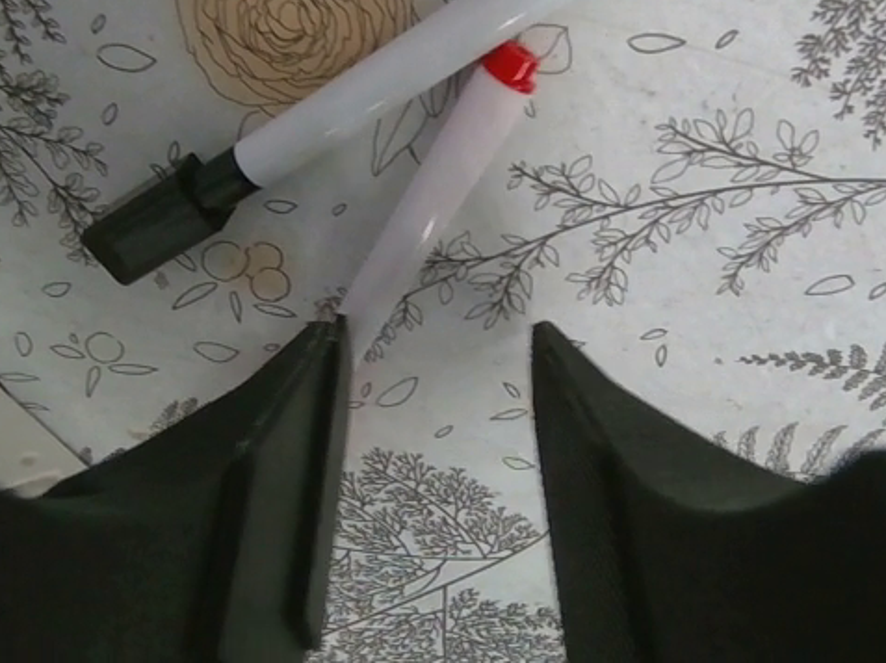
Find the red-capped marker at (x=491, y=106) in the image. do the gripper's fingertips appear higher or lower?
Lower.

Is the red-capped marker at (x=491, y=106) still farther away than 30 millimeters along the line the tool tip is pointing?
No.

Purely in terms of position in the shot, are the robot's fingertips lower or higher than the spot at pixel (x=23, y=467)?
Higher.

